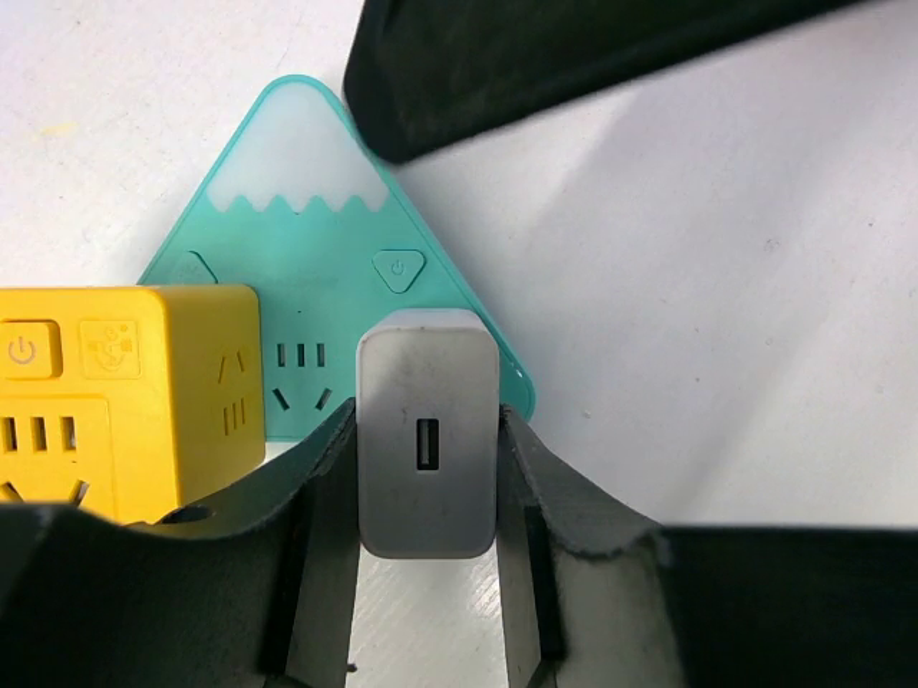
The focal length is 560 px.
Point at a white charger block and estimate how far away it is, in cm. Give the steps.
Location: (428, 364)
Edge pixels: (357, 434), (497, 434)
Size in the image = 497 - 357 = 140 px
Real size ≈ 3.1 cm
Distance = focal length * real size / size in the image = 560 * 3.1 / 140 = 12.4 cm
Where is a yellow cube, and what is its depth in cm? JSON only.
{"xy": [132, 412], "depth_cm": 11.6}
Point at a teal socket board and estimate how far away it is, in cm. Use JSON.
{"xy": [297, 218], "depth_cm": 17.3}
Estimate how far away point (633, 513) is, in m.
0.08
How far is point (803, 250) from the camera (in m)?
0.22
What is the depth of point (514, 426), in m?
0.12
